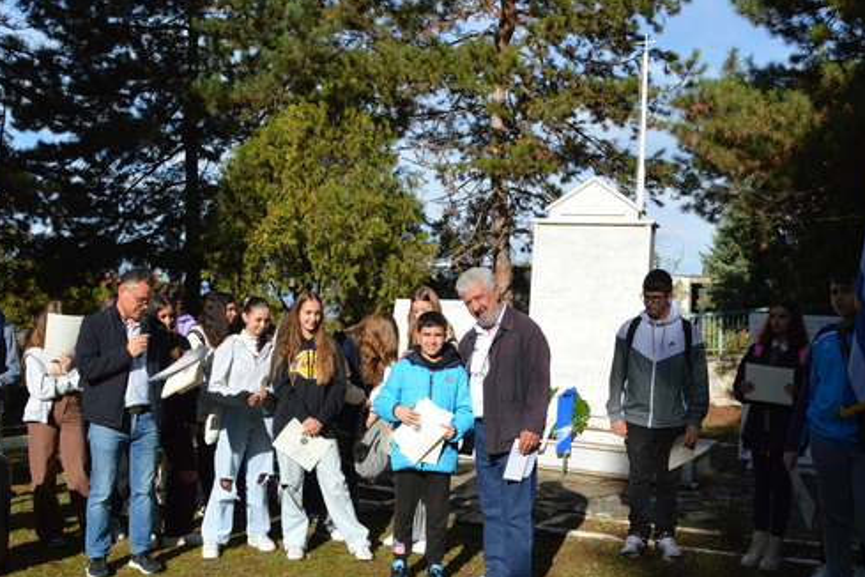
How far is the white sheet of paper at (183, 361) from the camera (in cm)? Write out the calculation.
Edge pixels: (149, 379), (209, 348)
Physical span ≈ 40.0 cm
Apparent span = √((209 - 149)² + (379 - 348)²) = 68 px
Focal length ≈ 960 px
Distance from the camera = focal length · physical span / apparent span = 960 · 40.0 / 68 = 564.7 cm
